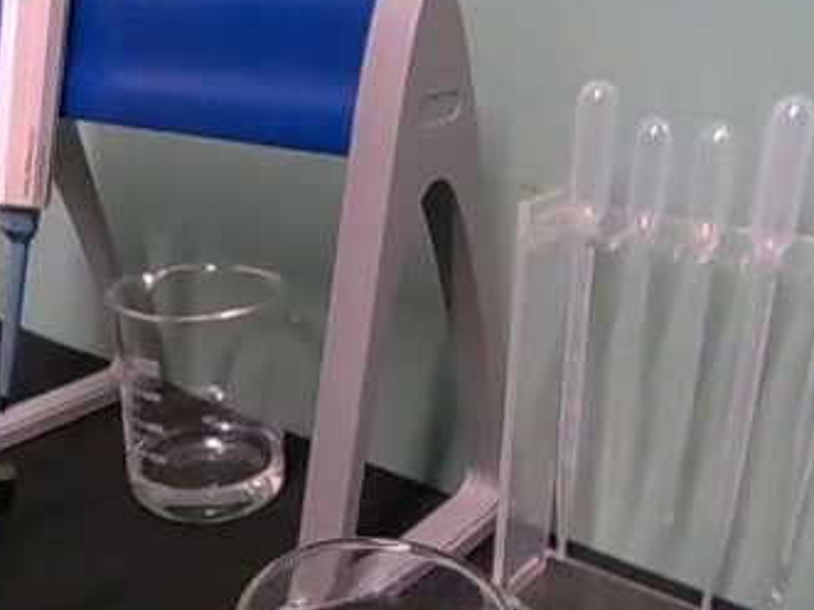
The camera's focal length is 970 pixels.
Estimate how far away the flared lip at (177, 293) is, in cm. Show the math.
Physical size ≈ 9.1 cm
Endpoints: (106, 293), (281, 293)
Apparent size = 281 − 106 = 175 px
Distance from the camera = focal length × physical size ÷ apparent size = 970 × 9.1 ÷ 175 = 50.4 cm
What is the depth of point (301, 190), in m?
0.545
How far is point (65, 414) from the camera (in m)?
0.621
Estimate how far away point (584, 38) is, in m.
0.409
